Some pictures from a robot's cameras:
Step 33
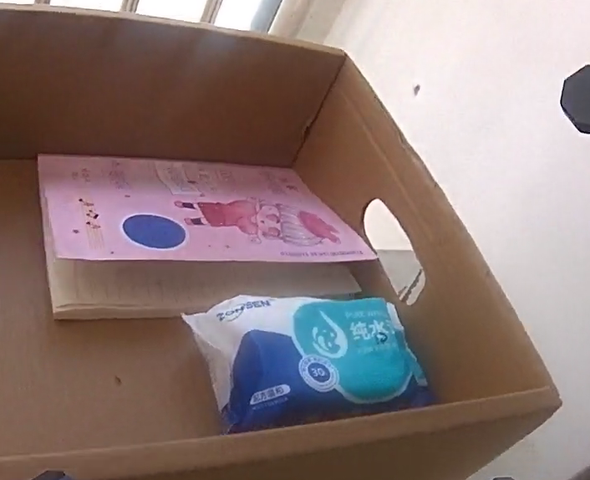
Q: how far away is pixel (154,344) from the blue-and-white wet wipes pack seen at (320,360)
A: Approximately 96 mm
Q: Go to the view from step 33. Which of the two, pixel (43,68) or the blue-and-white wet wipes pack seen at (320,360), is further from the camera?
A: Pixel (43,68)
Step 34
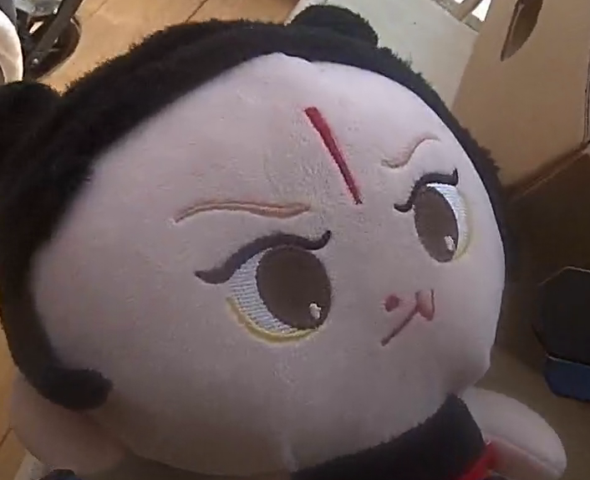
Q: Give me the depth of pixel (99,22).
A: Approximately 820 mm
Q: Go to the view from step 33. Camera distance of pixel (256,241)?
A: Approximately 357 mm
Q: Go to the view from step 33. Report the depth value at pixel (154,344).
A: Approximately 329 mm
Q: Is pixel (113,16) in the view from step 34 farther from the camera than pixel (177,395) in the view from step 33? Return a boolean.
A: True
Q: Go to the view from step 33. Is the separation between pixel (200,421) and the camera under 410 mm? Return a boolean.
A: True
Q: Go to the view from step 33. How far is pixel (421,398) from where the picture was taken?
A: Approximately 318 mm
